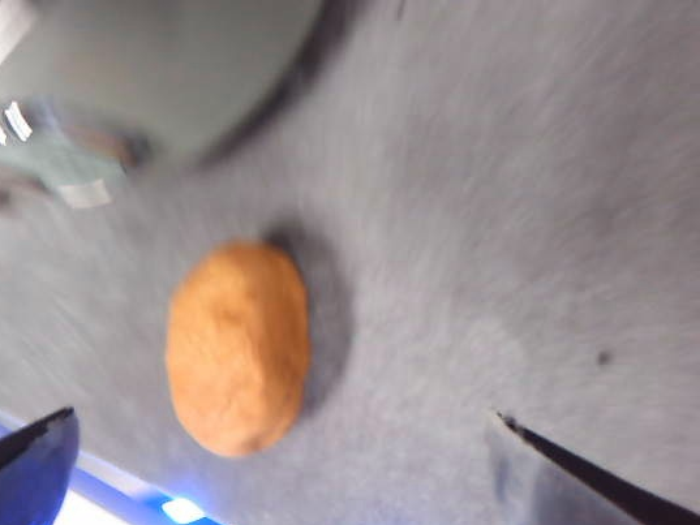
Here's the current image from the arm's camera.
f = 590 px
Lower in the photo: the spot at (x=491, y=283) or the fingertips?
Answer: The fingertips
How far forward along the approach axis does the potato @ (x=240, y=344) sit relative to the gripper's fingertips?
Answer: 10 centimetres
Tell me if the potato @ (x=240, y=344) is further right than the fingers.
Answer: No
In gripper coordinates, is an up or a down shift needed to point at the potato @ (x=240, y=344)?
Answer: Down
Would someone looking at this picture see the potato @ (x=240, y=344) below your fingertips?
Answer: No
